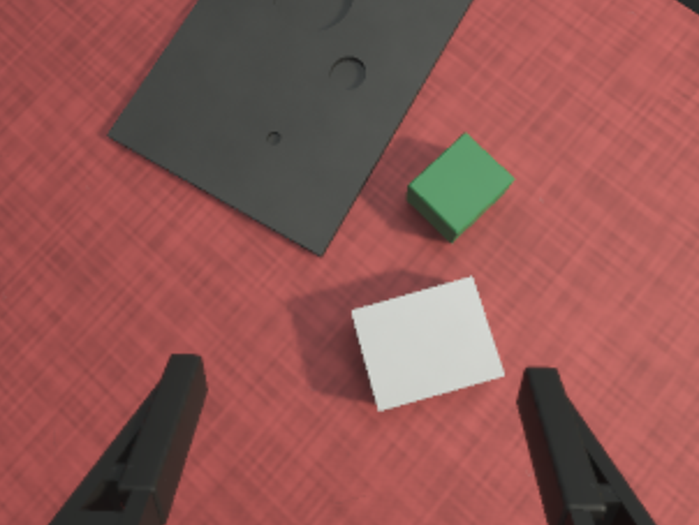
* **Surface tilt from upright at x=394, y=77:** 90°
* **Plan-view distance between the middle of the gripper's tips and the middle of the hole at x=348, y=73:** 18.3 cm
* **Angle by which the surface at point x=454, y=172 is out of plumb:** 90°
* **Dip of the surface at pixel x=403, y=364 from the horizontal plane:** 0°
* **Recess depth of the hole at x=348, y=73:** 0.5 cm
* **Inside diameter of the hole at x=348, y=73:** 2.3 cm
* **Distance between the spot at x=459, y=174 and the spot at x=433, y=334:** 9.1 cm
